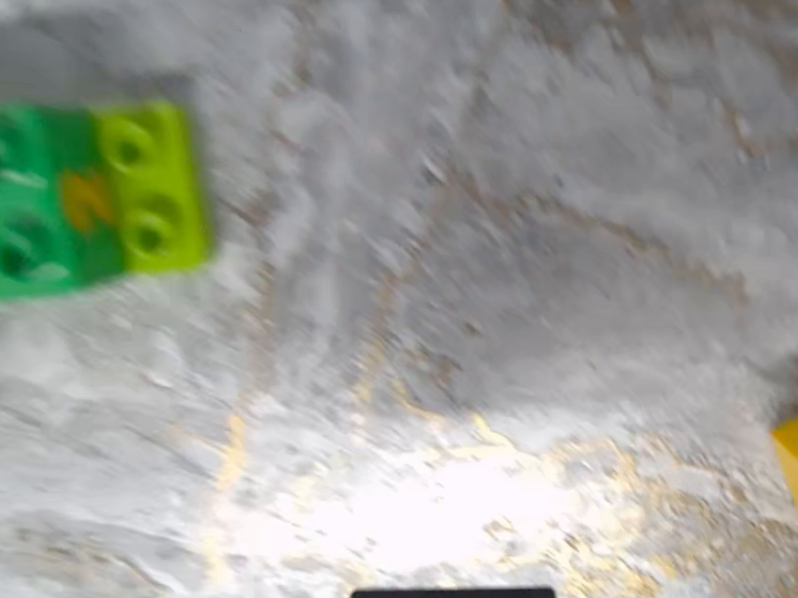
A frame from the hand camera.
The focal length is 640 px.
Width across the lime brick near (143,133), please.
1.8 centimeters wide.
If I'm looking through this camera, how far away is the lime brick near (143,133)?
About 12.8 centimeters from the camera.
